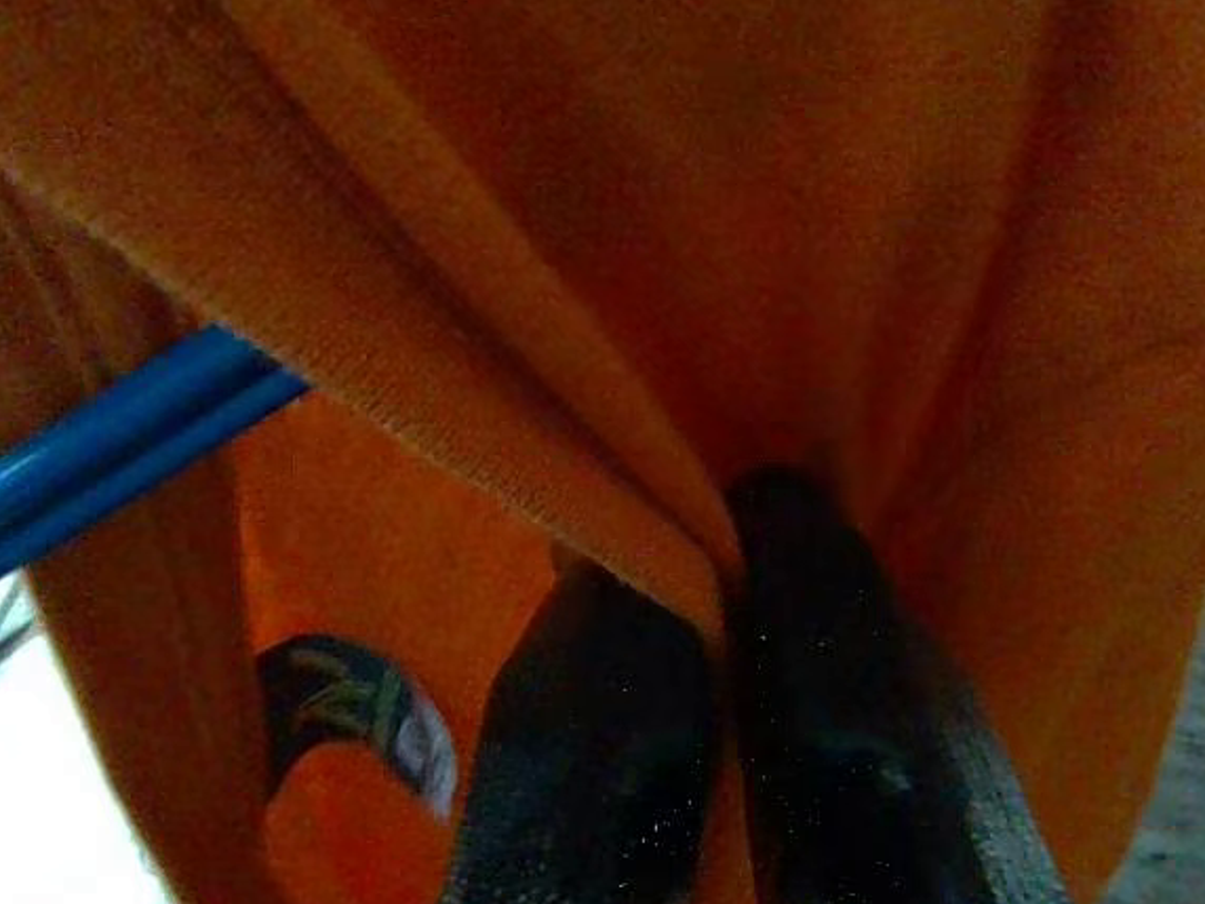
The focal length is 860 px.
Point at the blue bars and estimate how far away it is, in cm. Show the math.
Location: (110, 458)
Opposite edges: (80, 404), (138, 497)
Span in the image = √((138 - 80)² + (497 - 404)²) = 110 px
Real span ≈ 1.1 cm
Distance from the camera = focal length × real span / span in the image = 860 × 1.1 / 110 = 8.6 cm
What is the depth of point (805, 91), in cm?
6.8
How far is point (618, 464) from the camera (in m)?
0.064
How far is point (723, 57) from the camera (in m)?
0.066
